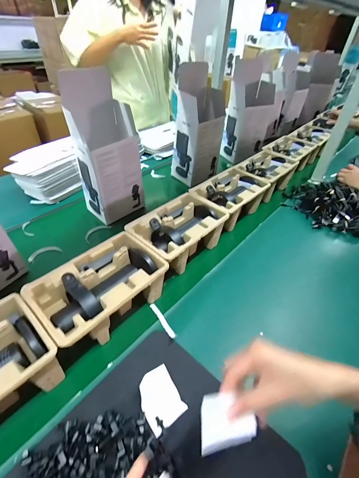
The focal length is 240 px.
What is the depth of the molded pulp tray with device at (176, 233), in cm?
60.1
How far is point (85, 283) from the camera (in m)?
0.42
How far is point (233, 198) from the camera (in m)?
0.69
